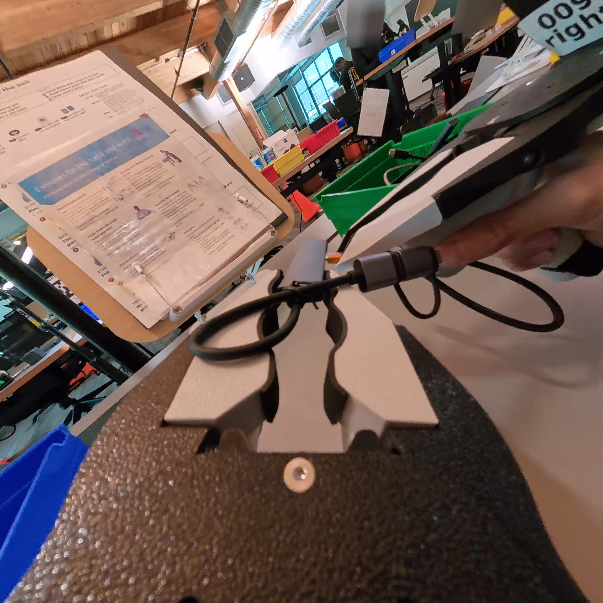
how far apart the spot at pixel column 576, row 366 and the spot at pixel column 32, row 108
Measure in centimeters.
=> 71 centimeters
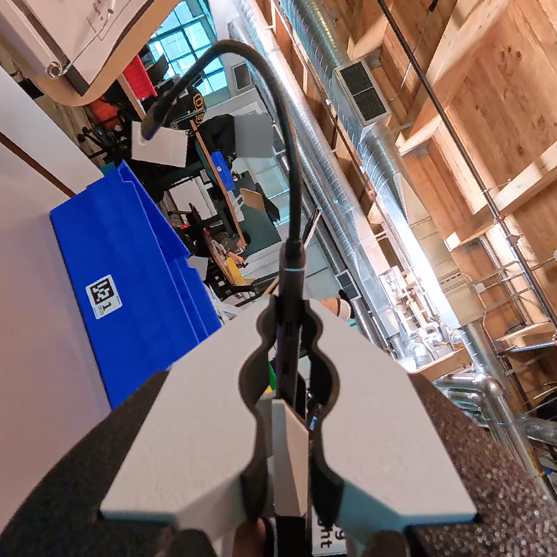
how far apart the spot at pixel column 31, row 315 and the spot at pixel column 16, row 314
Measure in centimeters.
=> 2 centimeters
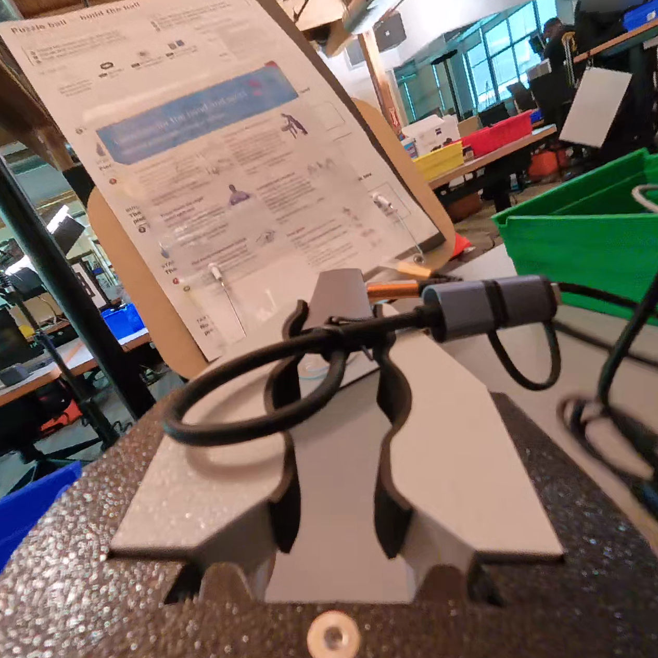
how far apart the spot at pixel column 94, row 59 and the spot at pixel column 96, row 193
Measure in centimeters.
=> 17 centimeters
